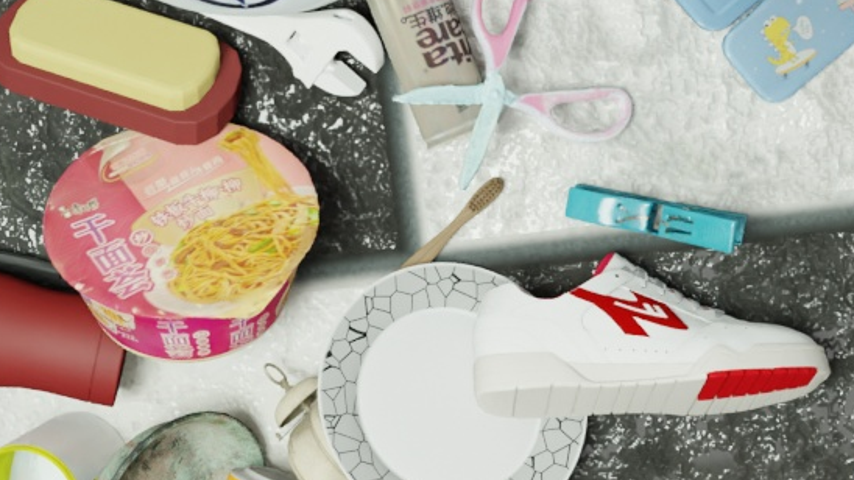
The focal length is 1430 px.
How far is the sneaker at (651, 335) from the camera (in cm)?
96.0
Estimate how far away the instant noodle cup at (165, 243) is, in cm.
95.9
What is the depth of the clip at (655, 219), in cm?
96.7
